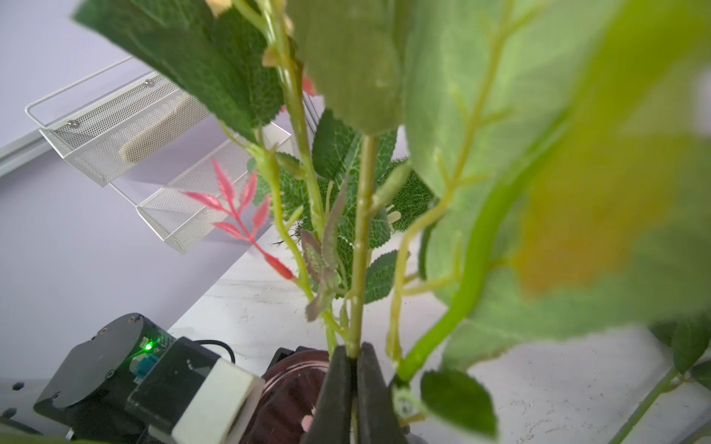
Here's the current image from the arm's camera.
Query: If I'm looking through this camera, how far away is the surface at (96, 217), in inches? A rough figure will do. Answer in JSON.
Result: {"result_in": 20}
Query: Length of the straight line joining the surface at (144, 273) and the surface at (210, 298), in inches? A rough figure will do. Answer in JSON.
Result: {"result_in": 6}
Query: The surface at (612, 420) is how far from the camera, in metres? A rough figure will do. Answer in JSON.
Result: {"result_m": 0.23}
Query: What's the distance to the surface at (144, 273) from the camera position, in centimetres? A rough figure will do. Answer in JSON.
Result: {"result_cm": 58}
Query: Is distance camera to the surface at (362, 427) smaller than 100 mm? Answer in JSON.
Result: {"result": true}
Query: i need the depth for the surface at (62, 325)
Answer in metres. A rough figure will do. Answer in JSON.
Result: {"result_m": 0.51}
